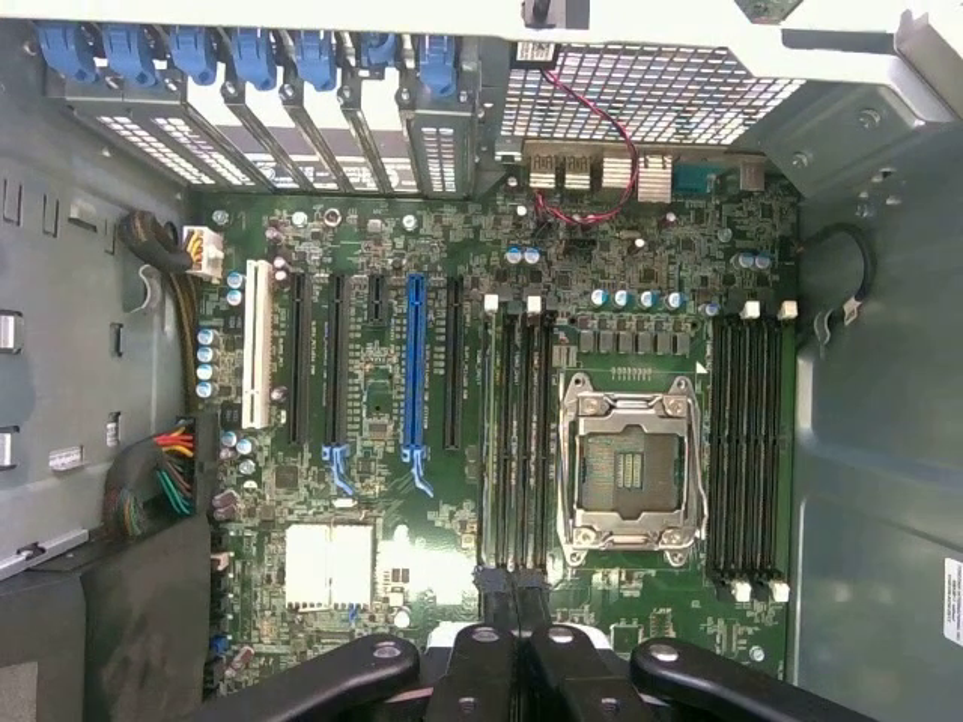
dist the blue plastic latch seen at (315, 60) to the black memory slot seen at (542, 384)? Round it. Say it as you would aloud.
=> Nineteen centimetres.
